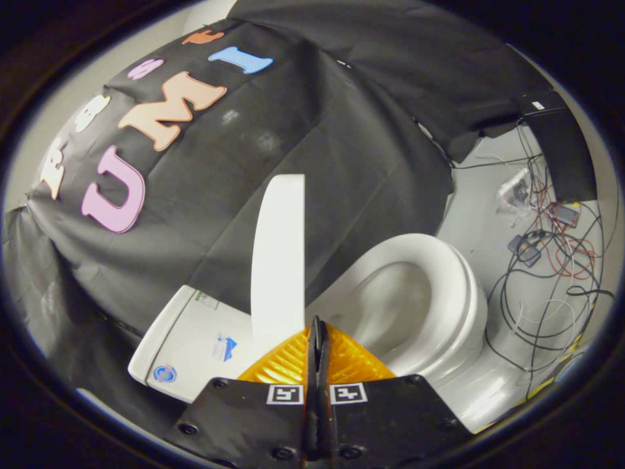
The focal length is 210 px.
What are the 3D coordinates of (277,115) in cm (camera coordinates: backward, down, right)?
(-64.0, -48.4, -12.9)

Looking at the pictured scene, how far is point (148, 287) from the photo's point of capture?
55.2cm

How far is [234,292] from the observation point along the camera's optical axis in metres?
0.643

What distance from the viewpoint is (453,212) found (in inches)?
30.19

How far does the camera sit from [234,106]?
0.580m

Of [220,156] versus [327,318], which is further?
[220,156]

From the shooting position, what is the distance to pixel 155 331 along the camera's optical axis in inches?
10.66

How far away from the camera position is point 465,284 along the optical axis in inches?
7.66

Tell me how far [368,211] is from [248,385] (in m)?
0.748

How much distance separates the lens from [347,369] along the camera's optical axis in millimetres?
82

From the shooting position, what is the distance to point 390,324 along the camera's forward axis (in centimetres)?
34.6

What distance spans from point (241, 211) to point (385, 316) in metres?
0.526

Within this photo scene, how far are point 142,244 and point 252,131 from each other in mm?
571

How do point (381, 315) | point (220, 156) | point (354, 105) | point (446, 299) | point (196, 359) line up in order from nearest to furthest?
point (446, 299) → point (196, 359) → point (381, 315) → point (220, 156) → point (354, 105)

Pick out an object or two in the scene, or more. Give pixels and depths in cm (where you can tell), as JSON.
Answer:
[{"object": "toilet seat", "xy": [457, 286], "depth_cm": 20.3}, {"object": "cistern", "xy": [191, 345], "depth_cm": 29.9}, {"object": "toilet lid", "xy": [278, 260]}, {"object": "toilet bowl", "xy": [400, 306], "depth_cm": 34.4}, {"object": "pale floor", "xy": [476, 214], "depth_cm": 64.0}]

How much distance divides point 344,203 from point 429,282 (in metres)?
0.516

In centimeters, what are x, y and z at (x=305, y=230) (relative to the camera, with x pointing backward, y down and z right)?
(-69.6, -1.4, -2.2)

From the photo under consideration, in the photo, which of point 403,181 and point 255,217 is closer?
point 255,217
